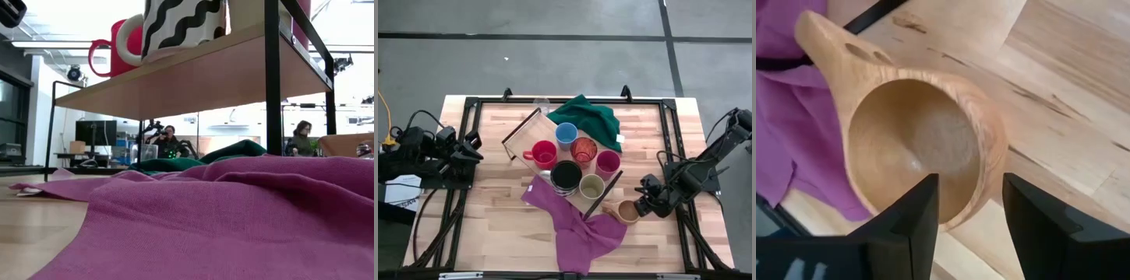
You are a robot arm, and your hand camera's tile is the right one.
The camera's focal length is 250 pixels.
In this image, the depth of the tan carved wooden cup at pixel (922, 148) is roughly 187 mm.
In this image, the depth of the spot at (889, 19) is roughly 200 mm.
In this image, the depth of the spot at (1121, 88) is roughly 140 mm.
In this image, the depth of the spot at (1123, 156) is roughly 146 mm.
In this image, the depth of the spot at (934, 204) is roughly 85 mm.
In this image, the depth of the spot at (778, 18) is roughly 211 mm.
